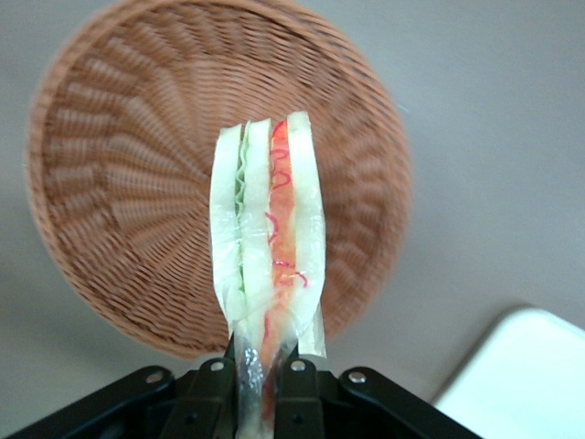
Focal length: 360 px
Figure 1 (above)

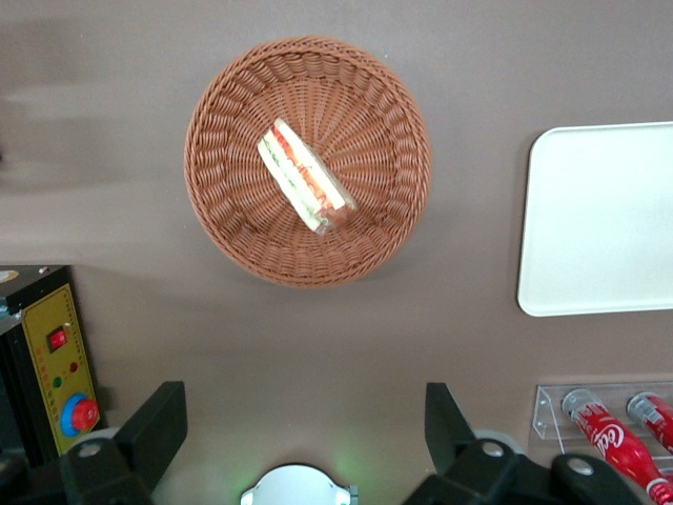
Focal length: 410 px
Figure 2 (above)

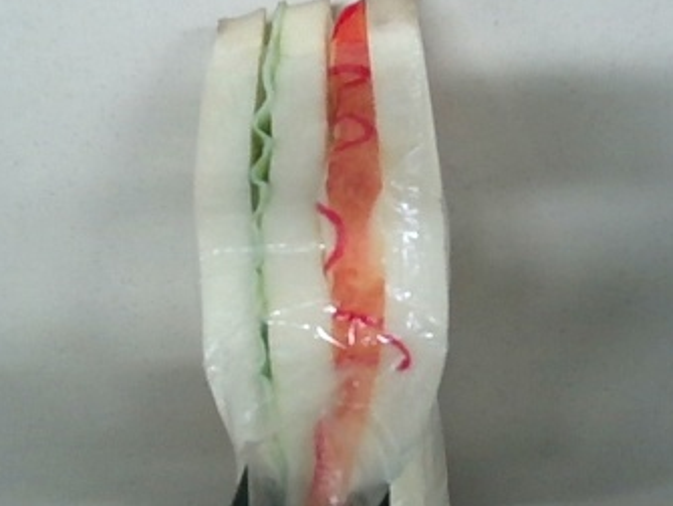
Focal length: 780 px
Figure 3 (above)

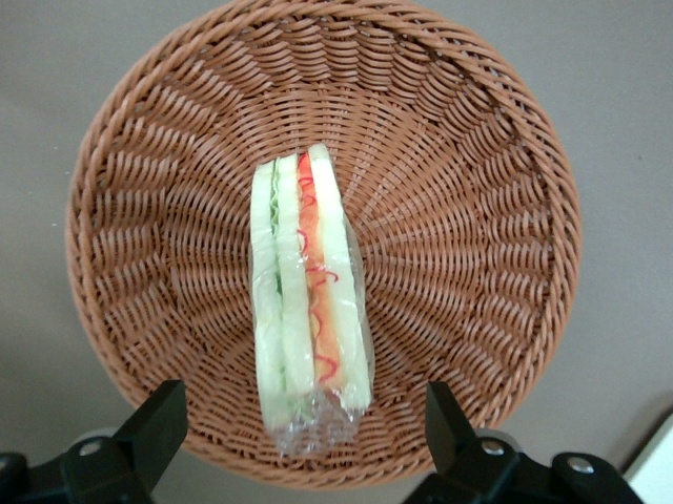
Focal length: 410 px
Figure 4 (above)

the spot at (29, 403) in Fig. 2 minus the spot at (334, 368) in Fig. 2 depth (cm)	-15
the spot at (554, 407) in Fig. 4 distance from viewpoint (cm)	31
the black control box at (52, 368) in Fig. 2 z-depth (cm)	53
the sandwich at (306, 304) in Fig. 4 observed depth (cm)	19
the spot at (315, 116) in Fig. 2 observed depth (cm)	50
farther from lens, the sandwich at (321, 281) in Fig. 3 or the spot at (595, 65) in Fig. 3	spot at (595, 65) in Fig. 3
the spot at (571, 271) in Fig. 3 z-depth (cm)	21
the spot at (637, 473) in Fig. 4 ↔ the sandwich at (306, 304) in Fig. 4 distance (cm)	32
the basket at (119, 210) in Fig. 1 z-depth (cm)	32
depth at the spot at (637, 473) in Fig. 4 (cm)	32
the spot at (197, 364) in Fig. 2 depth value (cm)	63
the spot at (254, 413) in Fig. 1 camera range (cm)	12
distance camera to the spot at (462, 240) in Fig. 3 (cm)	21
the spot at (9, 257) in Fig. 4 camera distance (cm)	29
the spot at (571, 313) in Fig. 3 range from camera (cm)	22
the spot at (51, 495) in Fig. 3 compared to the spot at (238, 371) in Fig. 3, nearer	spot at (238, 371) in Fig. 3
